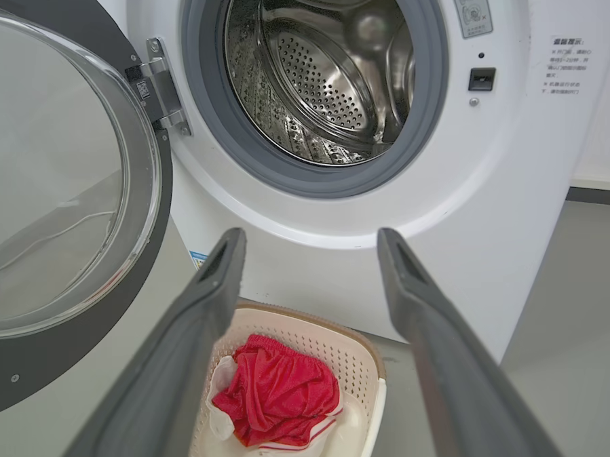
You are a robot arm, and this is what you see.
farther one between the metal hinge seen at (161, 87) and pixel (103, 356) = pixel (103, 356)
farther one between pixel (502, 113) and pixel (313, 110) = pixel (313, 110)
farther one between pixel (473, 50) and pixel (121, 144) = pixel (121, 144)
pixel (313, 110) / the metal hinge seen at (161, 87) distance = 0.421 m
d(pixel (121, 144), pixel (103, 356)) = 0.513 m
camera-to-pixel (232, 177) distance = 0.554 m
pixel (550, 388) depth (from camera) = 0.552 m
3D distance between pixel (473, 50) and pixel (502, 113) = 0.069 m
